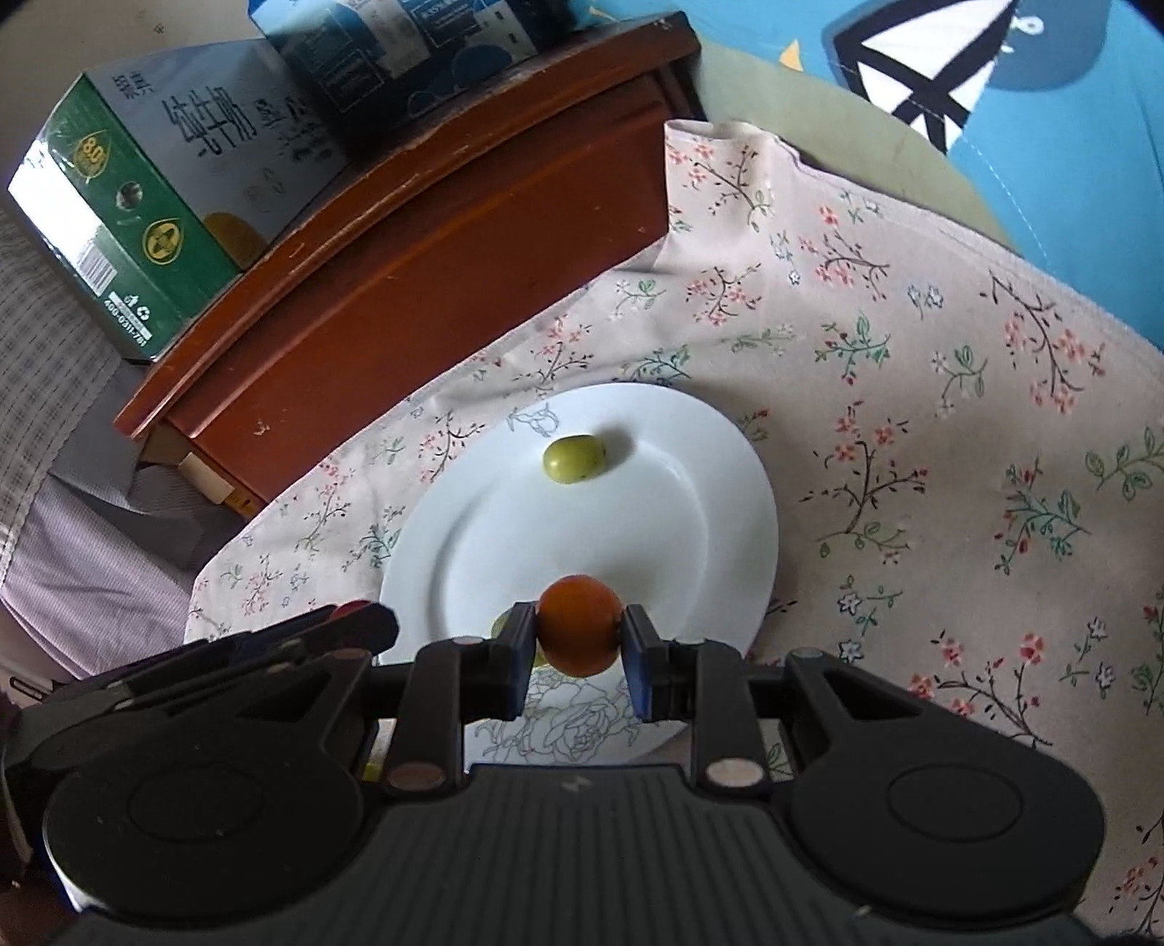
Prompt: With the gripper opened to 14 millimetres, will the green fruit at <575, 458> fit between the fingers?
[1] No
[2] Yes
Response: [1]

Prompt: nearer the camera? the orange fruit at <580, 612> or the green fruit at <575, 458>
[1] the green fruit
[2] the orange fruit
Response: [2]

